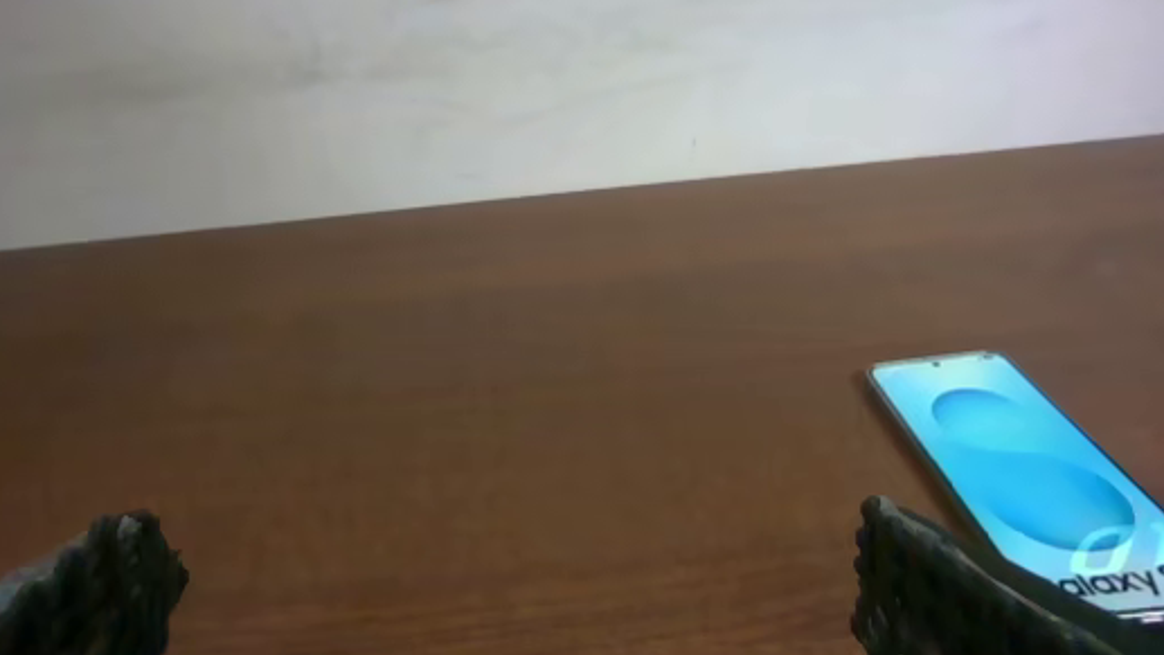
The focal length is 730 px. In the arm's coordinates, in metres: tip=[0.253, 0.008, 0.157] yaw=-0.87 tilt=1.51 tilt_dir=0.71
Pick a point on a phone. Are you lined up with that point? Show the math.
Phone: at (1068, 516)
Spot straight below the gripper: below the image
Offset right in the image ~ 0.199 m
Offset up in the image ~ 0.136 m
Image right, in the arm's axes = (cos(yaw), sin(yaw)) = (cos(-0.87), sin(-0.87)) = (0.645, -0.764)
Image up, in the arm's axes = (-sin(yaw), cos(yaw)) = (0.764, 0.645)
Move = offset right * image right + offset up * image up = 0.199 * (0.645, -0.764) + 0.136 * (0.764, 0.645) = (0.232, -0.064) m
New position = tip + move = (0.253, 0.008) + (0.232, -0.064) = (0.485, -0.056) m
Distance to move = sqrt(0.232**2 + (-0.064)**2) = 0.241 m
Lined up (within 0.02 m)? 0.241 >= 0.02, so no
